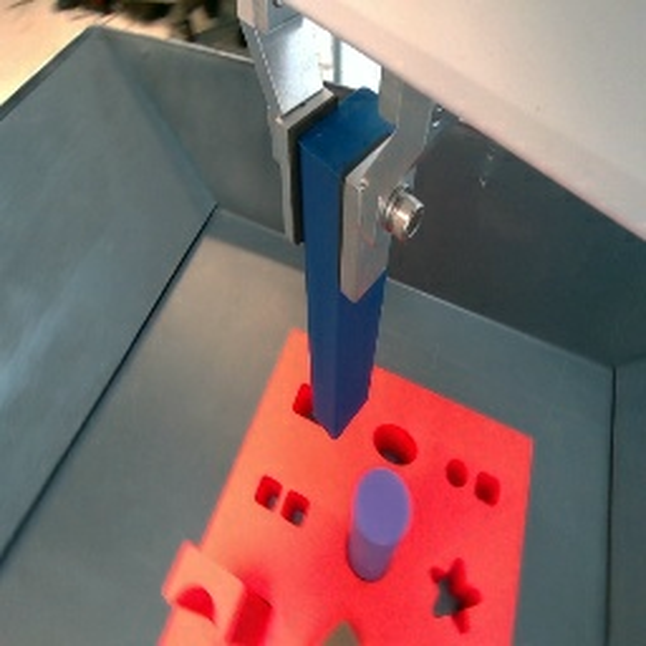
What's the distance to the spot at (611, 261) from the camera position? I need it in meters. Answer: around 0.362 meters
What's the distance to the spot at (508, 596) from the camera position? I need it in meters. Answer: around 0.288 meters
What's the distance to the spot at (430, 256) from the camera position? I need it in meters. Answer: around 0.441 meters
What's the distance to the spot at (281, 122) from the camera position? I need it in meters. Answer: around 0.125 meters
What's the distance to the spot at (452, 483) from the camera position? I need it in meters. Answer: around 0.346 meters
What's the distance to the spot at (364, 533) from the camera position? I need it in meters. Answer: around 0.217 meters
